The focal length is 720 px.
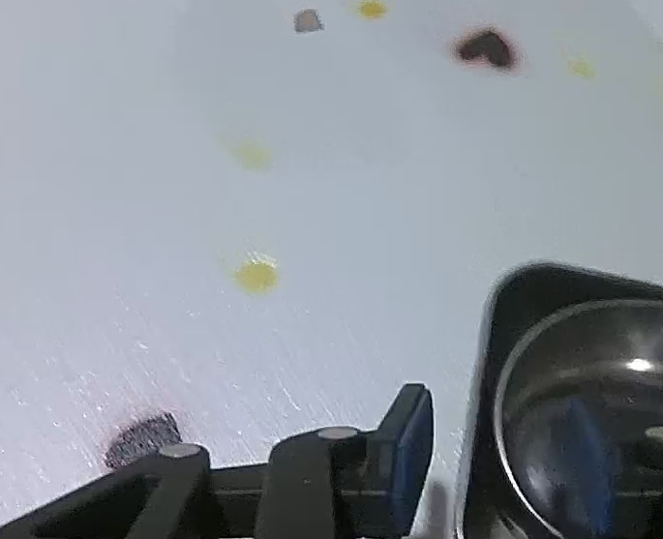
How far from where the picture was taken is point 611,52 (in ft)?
1.147

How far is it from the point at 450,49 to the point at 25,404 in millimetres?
254

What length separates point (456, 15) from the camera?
35.8 centimetres

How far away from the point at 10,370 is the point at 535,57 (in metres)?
0.284

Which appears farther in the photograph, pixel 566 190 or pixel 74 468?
pixel 566 190

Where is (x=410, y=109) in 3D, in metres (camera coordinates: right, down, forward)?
(0.035, -0.073, 0.326)

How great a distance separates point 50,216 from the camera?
0.295 m

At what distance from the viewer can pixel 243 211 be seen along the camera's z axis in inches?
11.69

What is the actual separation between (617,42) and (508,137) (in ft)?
0.335

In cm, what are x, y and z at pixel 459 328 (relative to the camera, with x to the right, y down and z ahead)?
(4.8, 2.3, 27.3)

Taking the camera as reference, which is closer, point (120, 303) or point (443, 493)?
point (443, 493)

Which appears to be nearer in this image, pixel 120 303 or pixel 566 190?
pixel 120 303

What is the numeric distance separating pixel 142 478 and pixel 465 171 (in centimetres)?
23.9

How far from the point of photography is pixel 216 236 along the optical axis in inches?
11.47

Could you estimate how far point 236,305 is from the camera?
0.276 meters

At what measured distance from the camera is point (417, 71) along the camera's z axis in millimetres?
338

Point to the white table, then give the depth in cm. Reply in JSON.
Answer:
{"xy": [408, 159], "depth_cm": 31.1}

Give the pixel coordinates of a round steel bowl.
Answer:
(660,401)

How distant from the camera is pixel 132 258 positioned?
285mm
